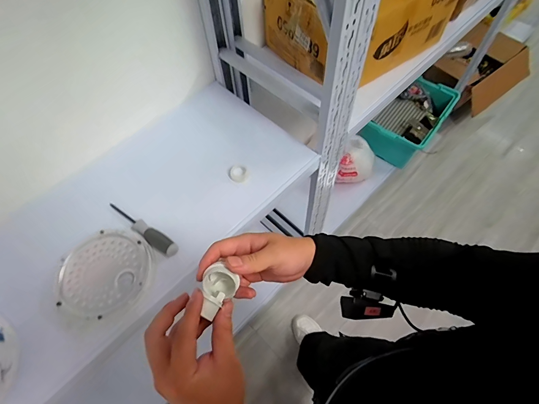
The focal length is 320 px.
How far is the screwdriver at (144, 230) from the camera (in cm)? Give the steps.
Edge pixels: (110, 206), (177, 251)
True size across the line of sight ≈ 17.5 cm
Size in pixels = √((177 - 110)² + (251 - 206)²) = 81 px
Distance = focal length × true size / size in pixels = 320 × 17.5 / 81 = 69.1 cm
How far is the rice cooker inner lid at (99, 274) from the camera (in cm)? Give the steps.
Edge pixels: (59, 273), (153, 273)
True size across the line of sight ≈ 19.0 cm
Size in pixels = 153 - 59 = 94 px
Distance = focal length × true size / size in pixels = 320 × 19.0 / 94 = 64.7 cm
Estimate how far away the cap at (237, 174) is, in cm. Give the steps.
Edge pixels: (228, 173), (246, 173)
True size across the line of sight ≈ 4.4 cm
Size in pixels = 246 - 228 = 18 px
Distance = focal length × true size / size in pixels = 320 × 4.4 / 18 = 78.2 cm
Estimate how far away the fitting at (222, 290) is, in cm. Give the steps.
Edge pixels: (237, 274), (201, 316)
True size across the line of sight ≈ 6.2 cm
Size in pixels = √((237 - 201)² + (316 - 274)²) = 55 px
Distance = focal length × true size / size in pixels = 320 × 6.2 / 55 = 36.1 cm
